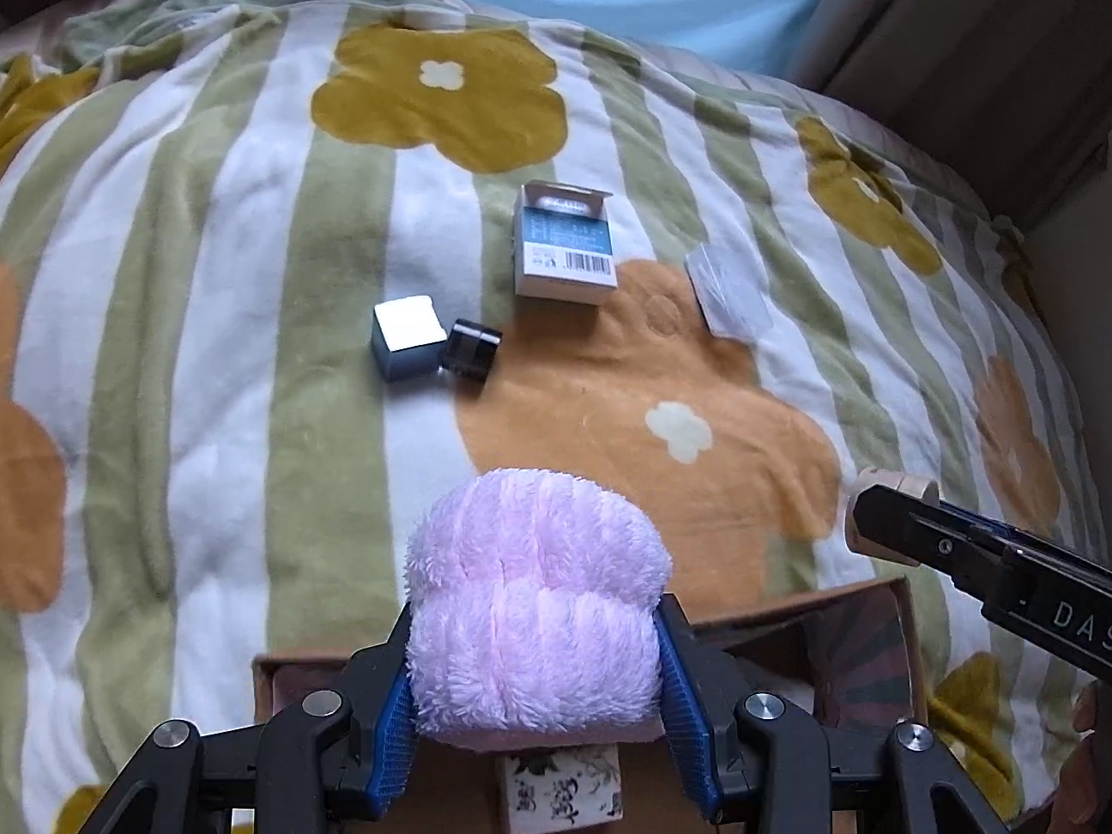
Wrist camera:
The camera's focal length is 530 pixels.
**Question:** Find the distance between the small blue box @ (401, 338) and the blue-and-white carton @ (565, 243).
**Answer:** 13.0 centimetres

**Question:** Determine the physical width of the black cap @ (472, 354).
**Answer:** 3.3 centimetres

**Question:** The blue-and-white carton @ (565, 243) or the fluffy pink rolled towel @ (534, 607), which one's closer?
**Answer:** the fluffy pink rolled towel

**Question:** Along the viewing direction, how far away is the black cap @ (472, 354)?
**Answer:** 31.9 centimetres

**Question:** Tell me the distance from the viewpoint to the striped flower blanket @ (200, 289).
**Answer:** 27.8 centimetres

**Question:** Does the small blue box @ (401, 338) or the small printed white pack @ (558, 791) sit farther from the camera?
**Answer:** the small blue box

